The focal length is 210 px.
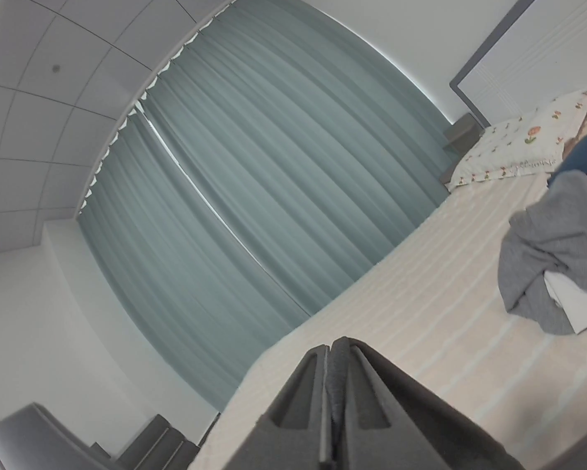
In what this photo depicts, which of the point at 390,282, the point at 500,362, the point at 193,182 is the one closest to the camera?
the point at 500,362

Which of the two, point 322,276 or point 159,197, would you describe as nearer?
point 322,276

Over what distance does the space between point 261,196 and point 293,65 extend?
101.7cm

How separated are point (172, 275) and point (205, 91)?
1.567m

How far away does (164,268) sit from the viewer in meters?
1.800

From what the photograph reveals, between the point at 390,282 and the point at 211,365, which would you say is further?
the point at 211,365

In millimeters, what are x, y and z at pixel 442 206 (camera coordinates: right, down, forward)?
(735, -144, 904)

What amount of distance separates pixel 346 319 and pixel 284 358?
14.84 inches

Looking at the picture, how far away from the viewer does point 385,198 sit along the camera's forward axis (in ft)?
4.351

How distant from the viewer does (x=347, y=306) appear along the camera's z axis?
89.7cm

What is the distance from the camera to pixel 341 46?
4.165 ft

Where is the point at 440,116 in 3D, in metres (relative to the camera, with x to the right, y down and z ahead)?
(0.994, -0.835, 1.157)

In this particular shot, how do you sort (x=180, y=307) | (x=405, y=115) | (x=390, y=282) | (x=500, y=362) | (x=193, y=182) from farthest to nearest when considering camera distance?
(x=180, y=307), (x=193, y=182), (x=405, y=115), (x=390, y=282), (x=500, y=362)

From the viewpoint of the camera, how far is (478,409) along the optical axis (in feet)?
0.543

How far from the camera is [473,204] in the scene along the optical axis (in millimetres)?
636

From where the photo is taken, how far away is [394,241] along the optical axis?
133.6 centimetres

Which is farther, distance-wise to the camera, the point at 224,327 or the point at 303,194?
the point at 224,327

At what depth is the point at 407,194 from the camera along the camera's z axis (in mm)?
1289

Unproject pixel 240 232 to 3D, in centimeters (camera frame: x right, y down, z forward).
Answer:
(-38.9, -1.6, 158.3)

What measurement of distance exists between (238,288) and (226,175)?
850 mm

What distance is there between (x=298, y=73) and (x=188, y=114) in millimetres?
955

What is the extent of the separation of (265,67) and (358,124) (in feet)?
2.825

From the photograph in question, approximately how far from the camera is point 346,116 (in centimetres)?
132.7
